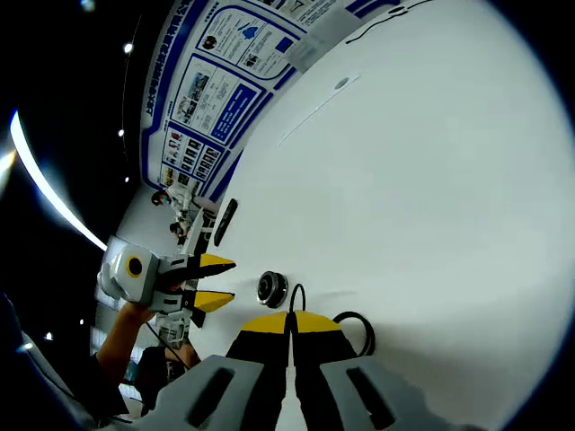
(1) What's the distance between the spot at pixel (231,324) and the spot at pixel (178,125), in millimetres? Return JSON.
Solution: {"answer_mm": 2909}
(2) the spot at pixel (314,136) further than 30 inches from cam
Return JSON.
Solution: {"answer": false}
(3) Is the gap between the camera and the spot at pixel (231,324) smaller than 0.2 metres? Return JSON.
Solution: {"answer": false}
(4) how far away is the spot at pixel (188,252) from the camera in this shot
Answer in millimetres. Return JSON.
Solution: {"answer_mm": 1766}
